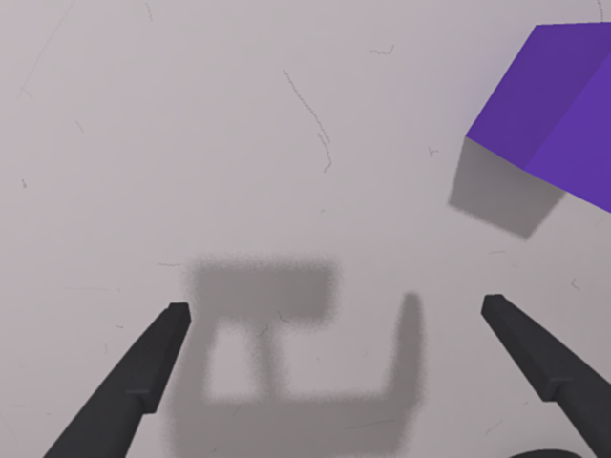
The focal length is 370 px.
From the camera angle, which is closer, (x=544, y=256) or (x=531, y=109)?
(x=531, y=109)

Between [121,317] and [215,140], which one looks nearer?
[215,140]

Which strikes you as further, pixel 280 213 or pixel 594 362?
pixel 594 362

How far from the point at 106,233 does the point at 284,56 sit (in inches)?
4.79

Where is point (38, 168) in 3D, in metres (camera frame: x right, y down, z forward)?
(-0.122, -0.028, 0.172)

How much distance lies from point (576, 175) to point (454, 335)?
0.419ft

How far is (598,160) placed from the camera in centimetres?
12.6

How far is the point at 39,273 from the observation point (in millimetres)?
198

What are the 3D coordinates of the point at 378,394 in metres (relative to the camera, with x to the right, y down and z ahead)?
(0.048, 0.110, 0.248)

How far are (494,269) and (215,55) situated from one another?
6.90 inches

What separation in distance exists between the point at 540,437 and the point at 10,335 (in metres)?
0.36

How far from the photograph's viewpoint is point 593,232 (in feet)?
0.64

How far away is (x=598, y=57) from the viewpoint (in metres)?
0.11

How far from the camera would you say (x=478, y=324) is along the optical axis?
0.22 meters

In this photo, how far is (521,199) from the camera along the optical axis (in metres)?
0.18

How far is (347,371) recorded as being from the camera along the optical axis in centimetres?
23.7

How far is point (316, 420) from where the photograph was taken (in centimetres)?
25.8
